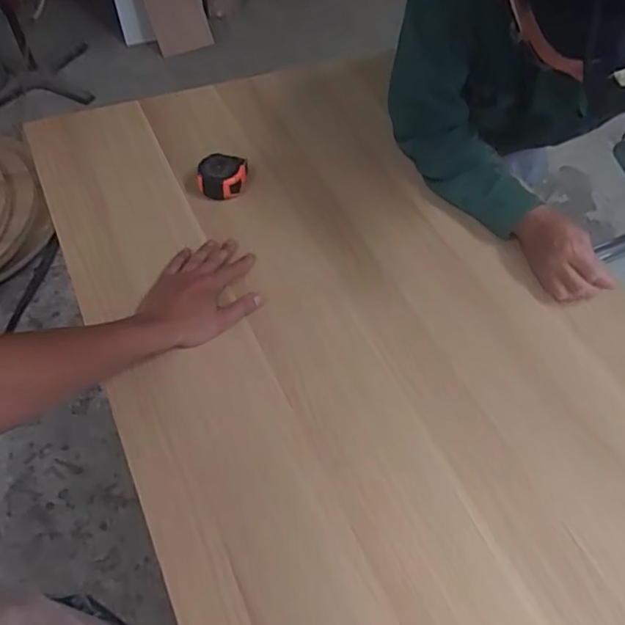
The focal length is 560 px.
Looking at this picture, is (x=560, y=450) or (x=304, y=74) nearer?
(x=560, y=450)

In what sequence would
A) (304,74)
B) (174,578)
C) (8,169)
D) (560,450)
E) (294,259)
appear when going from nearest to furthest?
1. (174,578)
2. (560,450)
3. (294,259)
4. (304,74)
5. (8,169)

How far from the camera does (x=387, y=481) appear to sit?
0.604 metres

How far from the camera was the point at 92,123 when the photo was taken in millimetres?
851

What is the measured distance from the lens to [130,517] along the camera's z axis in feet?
4.632

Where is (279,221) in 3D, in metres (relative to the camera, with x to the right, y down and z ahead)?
(-0.048, -0.130, 0.803)

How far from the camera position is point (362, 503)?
595 mm

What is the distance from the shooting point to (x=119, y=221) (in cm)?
82.2

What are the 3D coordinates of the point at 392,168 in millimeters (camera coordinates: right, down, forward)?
(120, -217, 844)

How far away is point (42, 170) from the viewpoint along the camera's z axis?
82.9 centimetres

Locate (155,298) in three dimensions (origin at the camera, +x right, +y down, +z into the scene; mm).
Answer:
(-188, -16, 672)

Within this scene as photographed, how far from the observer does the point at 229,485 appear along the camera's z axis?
592 mm

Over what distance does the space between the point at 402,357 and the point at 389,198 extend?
0.262 meters

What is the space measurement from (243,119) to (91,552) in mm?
1073

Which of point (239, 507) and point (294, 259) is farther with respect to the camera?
point (294, 259)

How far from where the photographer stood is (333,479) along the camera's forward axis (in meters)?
0.604

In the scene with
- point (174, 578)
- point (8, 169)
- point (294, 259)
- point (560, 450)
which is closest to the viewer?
point (174, 578)

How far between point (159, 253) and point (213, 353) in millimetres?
235

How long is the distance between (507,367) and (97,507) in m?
1.178

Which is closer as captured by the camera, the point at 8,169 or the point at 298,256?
the point at 298,256

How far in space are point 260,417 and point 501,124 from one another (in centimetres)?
58.7

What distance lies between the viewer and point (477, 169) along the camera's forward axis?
80.7cm

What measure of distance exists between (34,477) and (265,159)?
1.087 metres
